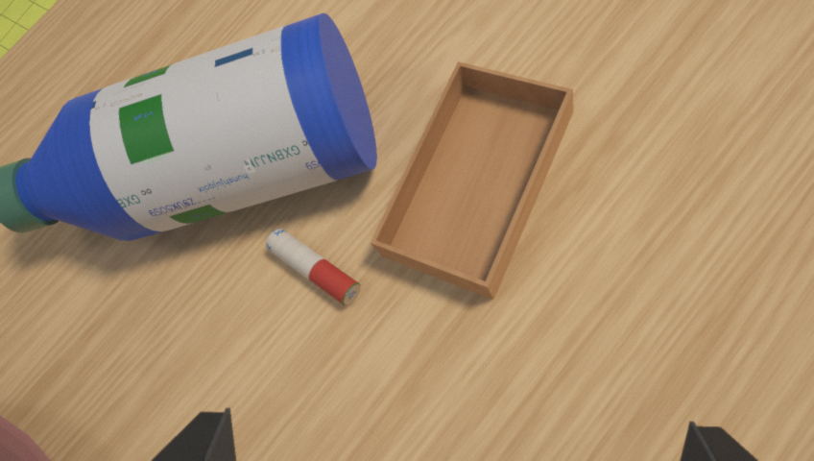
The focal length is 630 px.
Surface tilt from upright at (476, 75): 1°
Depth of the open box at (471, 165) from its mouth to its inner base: 15 mm
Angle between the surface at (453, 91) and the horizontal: 89°
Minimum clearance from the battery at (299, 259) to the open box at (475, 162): 14 mm
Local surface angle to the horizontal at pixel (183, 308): 0°
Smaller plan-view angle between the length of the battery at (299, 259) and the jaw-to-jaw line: 36°
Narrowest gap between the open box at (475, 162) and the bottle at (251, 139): 12 mm
